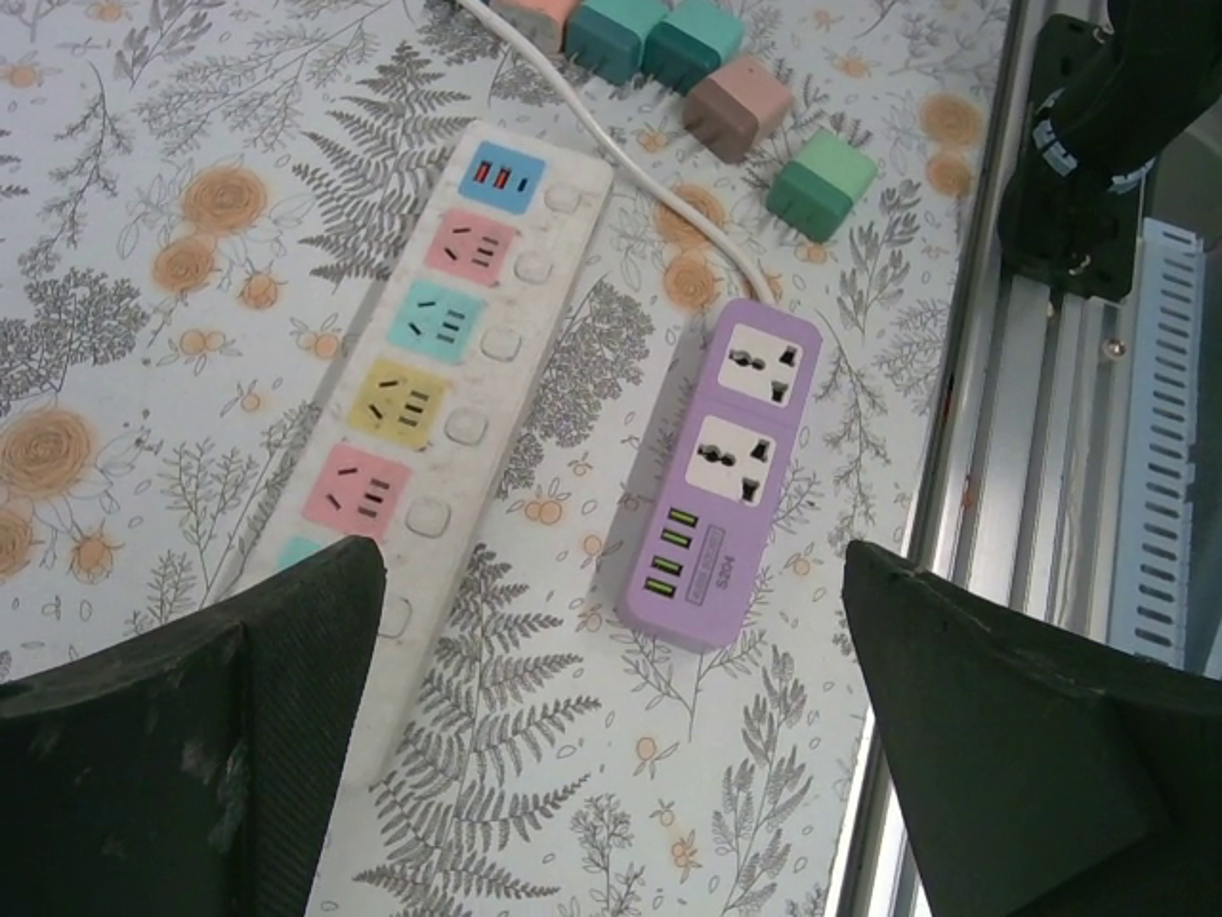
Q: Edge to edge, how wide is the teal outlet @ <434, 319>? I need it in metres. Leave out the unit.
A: 0.032
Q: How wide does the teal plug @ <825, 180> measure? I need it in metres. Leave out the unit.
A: 0.040
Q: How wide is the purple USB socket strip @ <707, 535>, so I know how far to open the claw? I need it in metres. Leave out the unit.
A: 0.049
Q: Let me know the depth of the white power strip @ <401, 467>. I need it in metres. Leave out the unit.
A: 0.308
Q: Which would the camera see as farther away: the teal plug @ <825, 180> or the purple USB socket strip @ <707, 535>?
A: teal plug
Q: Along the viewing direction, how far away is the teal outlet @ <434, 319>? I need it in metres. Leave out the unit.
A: 0.331
